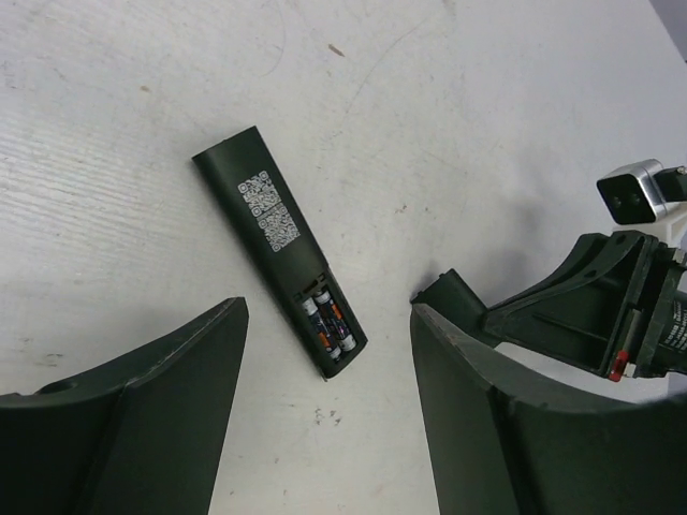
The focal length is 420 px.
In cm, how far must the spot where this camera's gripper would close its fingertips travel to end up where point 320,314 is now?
9.9

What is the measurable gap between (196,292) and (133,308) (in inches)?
1.21

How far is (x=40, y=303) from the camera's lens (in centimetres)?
17.6

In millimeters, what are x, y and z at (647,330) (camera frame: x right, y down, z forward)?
(197, 44, 268)

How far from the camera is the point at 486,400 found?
70 millimetres

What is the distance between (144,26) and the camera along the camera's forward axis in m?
0.20

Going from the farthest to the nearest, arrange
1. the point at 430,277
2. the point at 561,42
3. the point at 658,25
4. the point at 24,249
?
the point at 658,25
the point at 561,42
the point at 430,277
the point at 24,249

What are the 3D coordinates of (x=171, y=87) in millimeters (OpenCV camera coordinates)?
(-84, -86, 207)

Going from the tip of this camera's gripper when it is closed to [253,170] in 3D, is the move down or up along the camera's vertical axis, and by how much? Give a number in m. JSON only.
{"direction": "up", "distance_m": 0.065}

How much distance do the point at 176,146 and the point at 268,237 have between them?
0.06 metres

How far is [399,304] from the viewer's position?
0.30m

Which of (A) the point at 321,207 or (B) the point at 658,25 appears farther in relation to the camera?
(B) the point at 658,25

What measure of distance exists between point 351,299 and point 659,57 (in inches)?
26.04

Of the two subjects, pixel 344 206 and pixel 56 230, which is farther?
pixel 344 206

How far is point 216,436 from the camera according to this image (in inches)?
4.69

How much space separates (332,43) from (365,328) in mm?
185

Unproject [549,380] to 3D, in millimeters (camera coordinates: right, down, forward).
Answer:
(40, 23, 81)

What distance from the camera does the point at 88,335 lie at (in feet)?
0.61

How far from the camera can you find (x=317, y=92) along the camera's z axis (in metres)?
0.26

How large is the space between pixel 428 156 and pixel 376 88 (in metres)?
0.07

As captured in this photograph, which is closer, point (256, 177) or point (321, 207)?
point (256, 177)

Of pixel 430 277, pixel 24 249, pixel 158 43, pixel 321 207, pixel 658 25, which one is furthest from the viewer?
pixel 658 25

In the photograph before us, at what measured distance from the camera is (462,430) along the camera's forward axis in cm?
8.5

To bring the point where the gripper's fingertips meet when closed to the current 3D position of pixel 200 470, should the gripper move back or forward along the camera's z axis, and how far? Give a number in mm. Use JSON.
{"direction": "back", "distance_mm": 44}

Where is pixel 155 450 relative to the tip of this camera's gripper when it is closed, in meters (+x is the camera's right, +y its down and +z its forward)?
(-0.031, 0.019, -0.068)

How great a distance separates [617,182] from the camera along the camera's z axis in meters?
0.32

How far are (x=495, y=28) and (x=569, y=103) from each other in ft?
0.47
